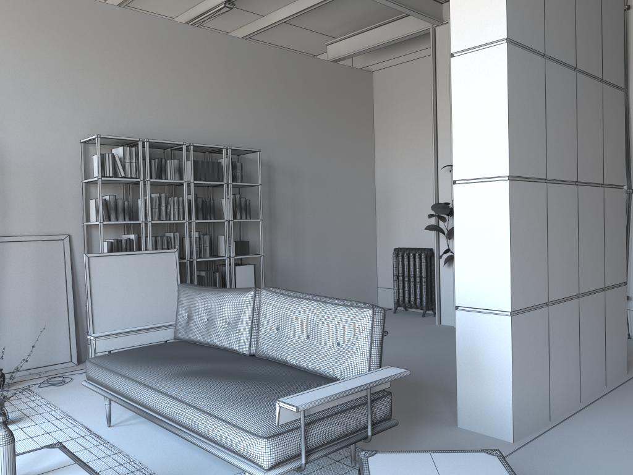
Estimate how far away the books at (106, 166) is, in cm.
539.5
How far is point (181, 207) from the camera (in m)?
5.997
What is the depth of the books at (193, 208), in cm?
619.6
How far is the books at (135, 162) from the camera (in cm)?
565.6
